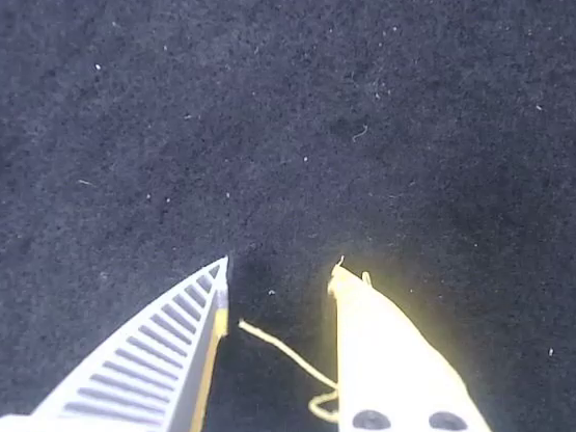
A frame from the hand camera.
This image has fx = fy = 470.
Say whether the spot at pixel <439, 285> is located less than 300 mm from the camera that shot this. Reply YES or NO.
YES

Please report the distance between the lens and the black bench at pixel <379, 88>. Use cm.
~14.2 cm

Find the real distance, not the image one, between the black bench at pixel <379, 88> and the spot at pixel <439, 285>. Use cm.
~6.1 cm

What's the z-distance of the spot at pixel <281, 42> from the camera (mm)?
~138 mm

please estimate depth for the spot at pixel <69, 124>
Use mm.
~130 mm

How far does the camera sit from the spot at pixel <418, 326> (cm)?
~14.0 cm

